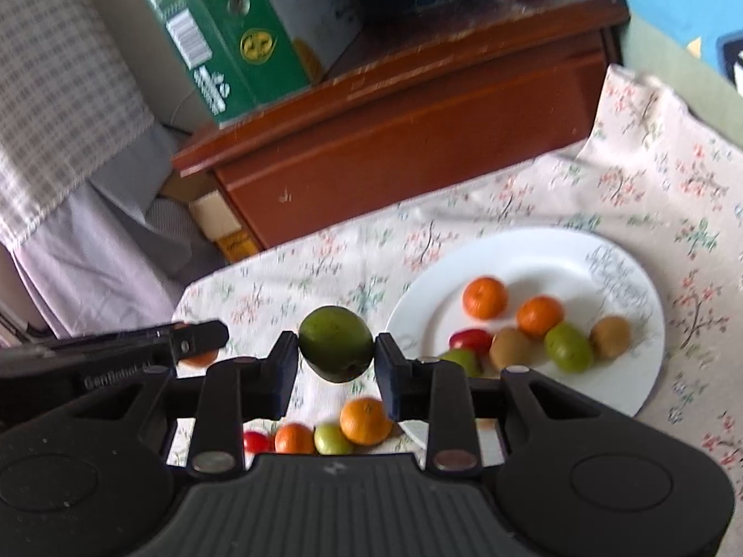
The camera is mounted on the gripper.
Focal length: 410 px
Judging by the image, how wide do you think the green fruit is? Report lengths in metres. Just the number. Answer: 0.025
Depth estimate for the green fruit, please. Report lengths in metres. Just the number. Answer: 0.139
